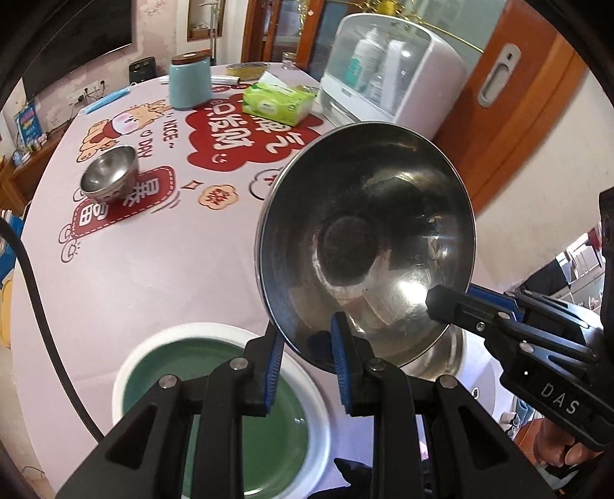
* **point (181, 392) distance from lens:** 6.3 centimetres
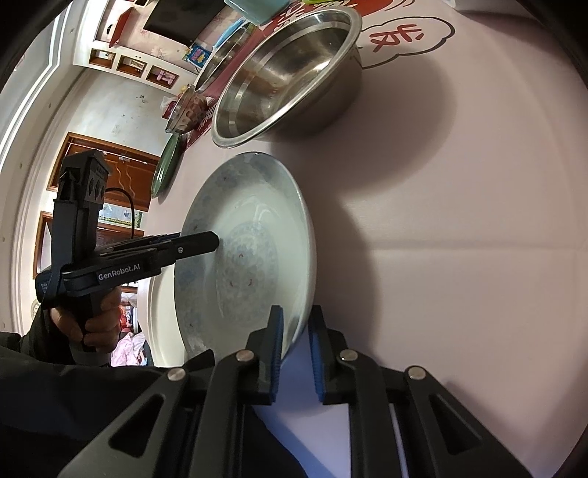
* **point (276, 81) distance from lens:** 17.1 centimetres
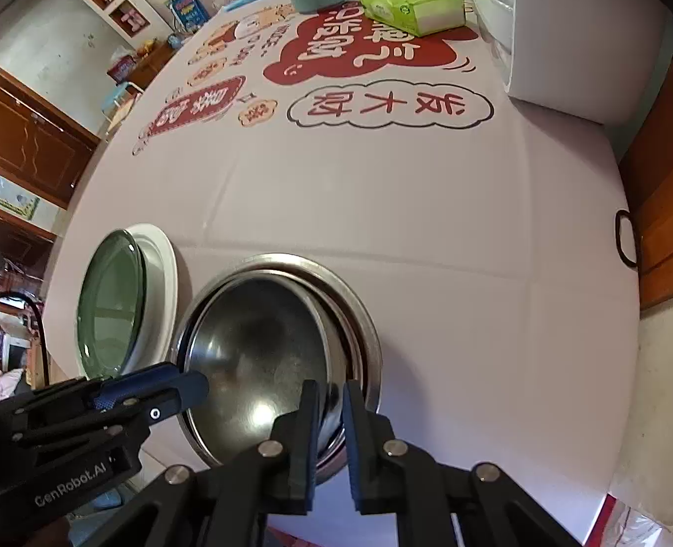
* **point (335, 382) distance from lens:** 12.5 centimetres
